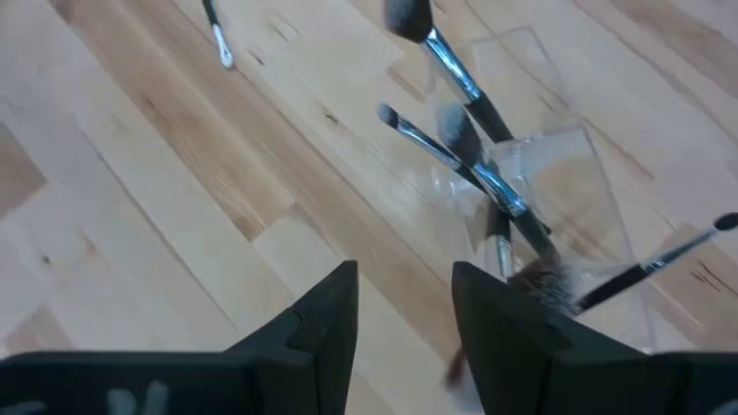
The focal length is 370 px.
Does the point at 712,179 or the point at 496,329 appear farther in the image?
the point at 712,179

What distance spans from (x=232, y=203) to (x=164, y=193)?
5.2 cm

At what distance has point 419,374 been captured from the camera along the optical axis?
0.232 metres

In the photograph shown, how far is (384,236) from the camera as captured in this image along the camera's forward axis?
0.249 metres

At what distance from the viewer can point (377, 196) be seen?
25.4 centimetres

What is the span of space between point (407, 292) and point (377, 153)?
96mm

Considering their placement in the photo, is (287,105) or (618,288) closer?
(618,288)

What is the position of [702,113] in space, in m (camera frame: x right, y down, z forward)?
(0.220, -0.064, 0.245)

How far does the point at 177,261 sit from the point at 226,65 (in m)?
0.149

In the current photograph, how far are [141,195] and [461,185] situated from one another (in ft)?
0.748

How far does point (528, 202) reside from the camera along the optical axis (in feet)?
0.802

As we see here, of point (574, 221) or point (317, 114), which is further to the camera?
point (317, 114)

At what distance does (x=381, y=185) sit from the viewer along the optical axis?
0.839ft

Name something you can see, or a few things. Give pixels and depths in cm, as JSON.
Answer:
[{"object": "holder", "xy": [542, 173], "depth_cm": 24.8}]

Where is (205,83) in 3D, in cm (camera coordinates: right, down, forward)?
(-12.4, -9.5, 28.1)

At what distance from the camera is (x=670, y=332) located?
22.5cm

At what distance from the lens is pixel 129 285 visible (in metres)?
0.258

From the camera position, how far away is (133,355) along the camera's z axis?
3.6cm
